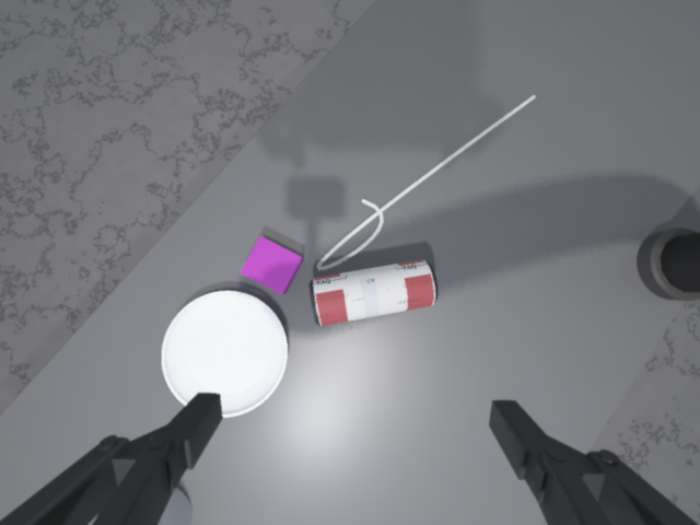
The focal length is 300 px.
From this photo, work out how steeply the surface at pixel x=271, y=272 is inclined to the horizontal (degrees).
0°.

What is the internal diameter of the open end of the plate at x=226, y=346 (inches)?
5 in.

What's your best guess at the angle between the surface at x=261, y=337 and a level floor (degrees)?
0°.

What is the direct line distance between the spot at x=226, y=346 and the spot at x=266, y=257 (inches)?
4 in.

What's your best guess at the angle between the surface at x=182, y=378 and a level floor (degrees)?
32°.

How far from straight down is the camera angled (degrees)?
6°.

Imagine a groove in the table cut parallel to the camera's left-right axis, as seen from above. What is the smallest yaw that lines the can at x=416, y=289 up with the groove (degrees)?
10°.

